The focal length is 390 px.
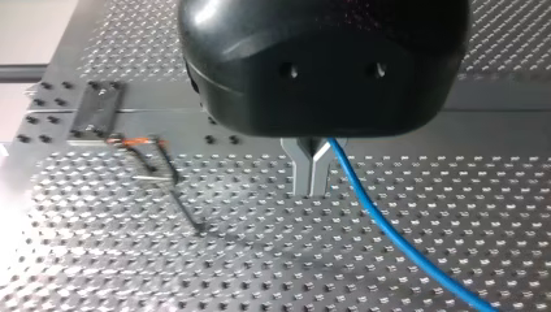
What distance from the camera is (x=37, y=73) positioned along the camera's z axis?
0.610 metres

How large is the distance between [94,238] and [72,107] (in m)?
0.202

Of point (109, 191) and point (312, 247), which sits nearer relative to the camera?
point (312, 247)

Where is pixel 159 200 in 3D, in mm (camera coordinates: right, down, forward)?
(-136, 37, 445)

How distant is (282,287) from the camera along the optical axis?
1.263ft

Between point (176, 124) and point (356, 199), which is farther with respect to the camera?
point (176, 124)

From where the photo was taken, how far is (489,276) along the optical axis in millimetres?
376

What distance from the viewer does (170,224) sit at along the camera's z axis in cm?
42.9

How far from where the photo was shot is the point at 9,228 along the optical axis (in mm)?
440

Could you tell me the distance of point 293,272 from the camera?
39.1cm

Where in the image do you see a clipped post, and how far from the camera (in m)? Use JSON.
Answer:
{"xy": [165, 180], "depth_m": 0.315}

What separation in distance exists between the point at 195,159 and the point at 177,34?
0.227 m

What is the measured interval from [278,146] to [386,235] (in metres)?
0.161

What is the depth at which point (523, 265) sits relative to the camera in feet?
1.247

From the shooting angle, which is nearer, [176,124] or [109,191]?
[109,191]

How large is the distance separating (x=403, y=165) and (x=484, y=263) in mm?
127

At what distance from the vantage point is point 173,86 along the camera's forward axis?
1.753ft

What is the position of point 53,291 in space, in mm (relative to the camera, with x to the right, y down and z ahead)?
(-228, 125, 399)

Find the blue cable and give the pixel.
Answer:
(390, 234)
